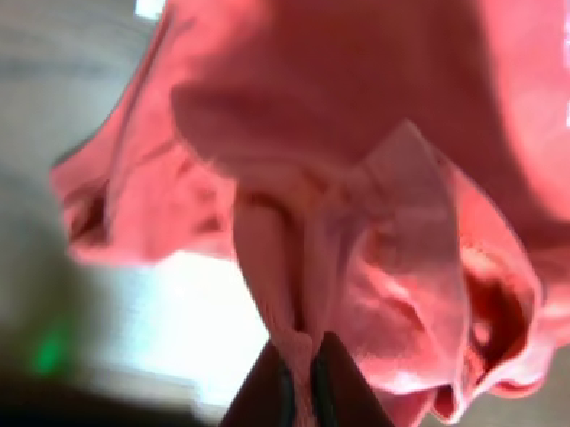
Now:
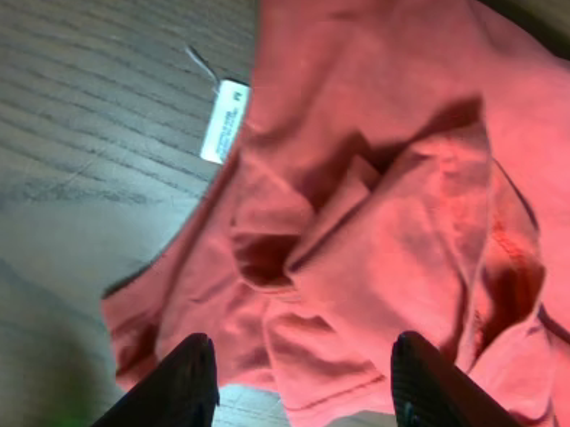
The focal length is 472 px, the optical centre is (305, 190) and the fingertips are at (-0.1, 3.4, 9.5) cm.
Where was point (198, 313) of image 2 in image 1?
[144, 176]
